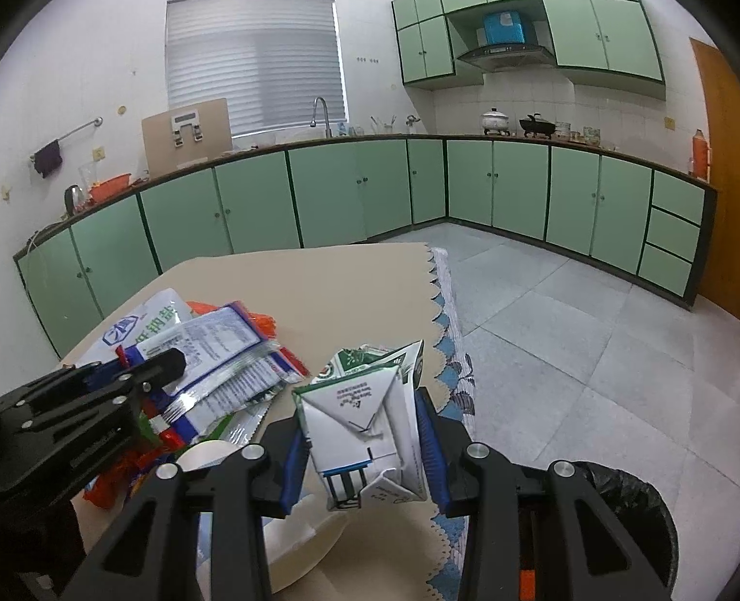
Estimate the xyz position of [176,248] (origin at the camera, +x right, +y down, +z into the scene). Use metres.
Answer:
(-1.042, -0.298, 1.346)

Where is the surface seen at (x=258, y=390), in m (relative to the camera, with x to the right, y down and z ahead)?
(-0.079, 0.063, 0.194)

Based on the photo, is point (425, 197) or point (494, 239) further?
point (425, 197)

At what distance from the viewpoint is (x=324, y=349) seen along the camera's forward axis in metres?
0.258

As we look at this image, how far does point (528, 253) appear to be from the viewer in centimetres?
177.1

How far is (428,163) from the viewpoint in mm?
2188

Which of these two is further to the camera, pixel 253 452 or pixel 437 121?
pixel 437 121

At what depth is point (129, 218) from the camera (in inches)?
44.06

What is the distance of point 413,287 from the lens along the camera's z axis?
0.338 m

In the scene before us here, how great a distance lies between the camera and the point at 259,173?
1.487 metres

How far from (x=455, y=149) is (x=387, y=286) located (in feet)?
7.480

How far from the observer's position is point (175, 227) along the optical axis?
1.307 metres

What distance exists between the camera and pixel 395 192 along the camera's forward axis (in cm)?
208.8

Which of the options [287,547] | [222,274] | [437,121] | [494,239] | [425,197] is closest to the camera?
[287,547]

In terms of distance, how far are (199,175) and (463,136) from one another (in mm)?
1920

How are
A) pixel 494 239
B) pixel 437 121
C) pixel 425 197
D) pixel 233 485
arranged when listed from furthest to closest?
pixel 437 121
pixel 425 197
pixel 494 239
pixel 233 485

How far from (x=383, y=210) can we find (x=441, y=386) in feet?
6.590

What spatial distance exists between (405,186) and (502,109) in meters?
1.275

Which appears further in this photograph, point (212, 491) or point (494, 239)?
point (494, 239)

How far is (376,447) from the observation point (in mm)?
91

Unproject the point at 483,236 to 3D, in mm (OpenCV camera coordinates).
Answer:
(860, -493, 2117)

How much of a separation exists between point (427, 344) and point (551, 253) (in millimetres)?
1977

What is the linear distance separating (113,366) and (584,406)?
103.8 cm
